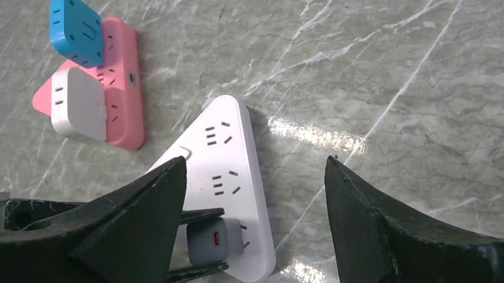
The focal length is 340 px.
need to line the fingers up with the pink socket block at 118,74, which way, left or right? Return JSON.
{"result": "left"}

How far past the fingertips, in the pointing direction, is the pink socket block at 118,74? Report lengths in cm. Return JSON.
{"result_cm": 18.3}

